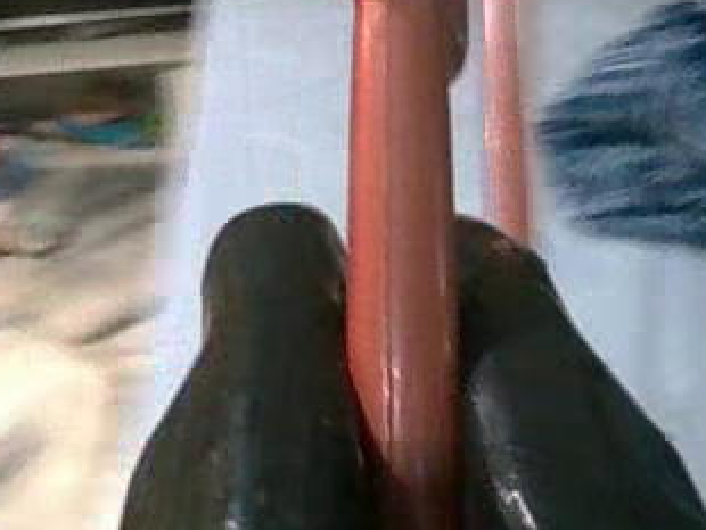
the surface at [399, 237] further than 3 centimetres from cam Yes.
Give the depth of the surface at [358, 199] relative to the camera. 7.6 centimetres.
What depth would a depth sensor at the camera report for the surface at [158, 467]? 6.3 centimetres.
